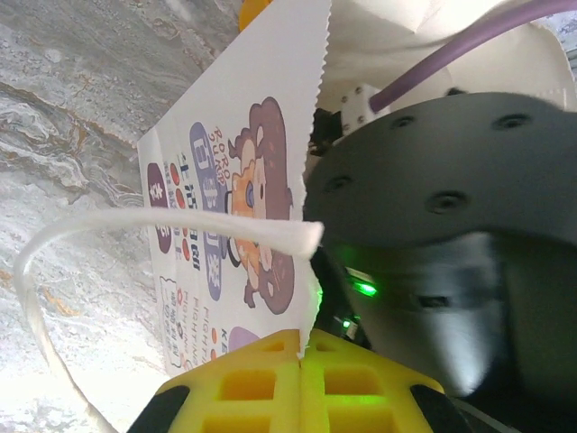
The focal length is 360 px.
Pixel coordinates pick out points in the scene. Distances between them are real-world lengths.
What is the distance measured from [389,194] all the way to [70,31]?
0.319m

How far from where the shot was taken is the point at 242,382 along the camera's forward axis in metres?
0.071

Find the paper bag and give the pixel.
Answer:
(225, 207)

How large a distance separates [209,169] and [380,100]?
0.079 m

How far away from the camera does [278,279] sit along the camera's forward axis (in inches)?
3.88

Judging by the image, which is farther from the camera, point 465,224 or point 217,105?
point 217,105

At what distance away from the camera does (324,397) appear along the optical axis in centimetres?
6.0

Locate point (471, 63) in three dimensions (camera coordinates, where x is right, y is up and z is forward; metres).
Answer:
(0.079, 0.067, 0.154)

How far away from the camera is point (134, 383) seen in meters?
0.303

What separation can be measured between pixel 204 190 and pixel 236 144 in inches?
1.72

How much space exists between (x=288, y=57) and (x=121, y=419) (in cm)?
33.4

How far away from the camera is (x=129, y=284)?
30.2 centimetres

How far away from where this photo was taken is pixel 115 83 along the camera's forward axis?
0.296m

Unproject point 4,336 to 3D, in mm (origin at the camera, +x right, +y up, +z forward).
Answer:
(-214, -89, 260)

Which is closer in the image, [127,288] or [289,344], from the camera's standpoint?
[289,344]

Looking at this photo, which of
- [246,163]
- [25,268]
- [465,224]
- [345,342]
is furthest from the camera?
[25,268]

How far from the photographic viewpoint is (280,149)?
0.089m

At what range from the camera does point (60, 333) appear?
277 millimetres
